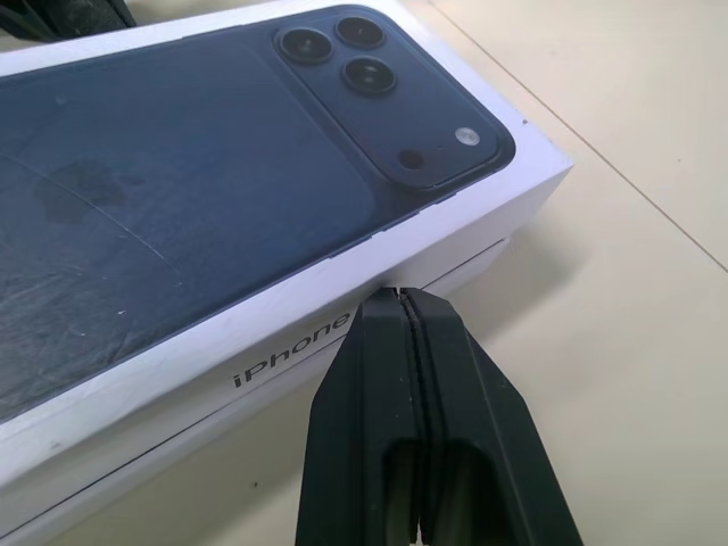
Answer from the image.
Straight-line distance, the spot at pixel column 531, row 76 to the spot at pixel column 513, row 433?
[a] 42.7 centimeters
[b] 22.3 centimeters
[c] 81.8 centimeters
b
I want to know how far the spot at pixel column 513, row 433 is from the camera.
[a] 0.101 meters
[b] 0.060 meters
b
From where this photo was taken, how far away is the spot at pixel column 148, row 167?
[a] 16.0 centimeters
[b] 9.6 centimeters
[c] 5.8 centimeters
b
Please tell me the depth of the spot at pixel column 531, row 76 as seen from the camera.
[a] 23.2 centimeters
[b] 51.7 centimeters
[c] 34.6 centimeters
a
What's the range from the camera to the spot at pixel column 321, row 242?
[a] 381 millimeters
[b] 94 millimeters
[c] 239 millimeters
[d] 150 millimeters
b
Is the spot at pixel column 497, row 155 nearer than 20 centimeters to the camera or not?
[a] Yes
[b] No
a
